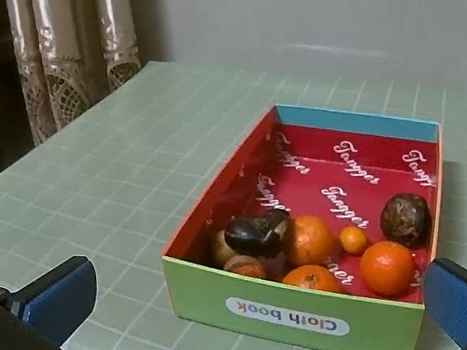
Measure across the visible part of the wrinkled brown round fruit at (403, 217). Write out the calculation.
Physical size ≈ 4.1 cm
Endpoints: (382, 210), (431, 227)
Apparent size = √((431 − 382)² + (227 − 210)²) = 52 px
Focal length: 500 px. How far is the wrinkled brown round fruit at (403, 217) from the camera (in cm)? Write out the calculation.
Depth = focal length × physical size ÷ apparent size = 500 × 4.1 ÷ 52 = 39.4 cm
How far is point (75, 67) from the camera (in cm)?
77.6
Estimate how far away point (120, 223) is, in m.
0.430
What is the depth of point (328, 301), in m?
0.272
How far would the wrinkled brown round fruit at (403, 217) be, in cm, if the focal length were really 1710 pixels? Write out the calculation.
Depth = focal length × physical size ÷ apparent size = 1710 × 4.1 ÷ 52 = 134.8 cm
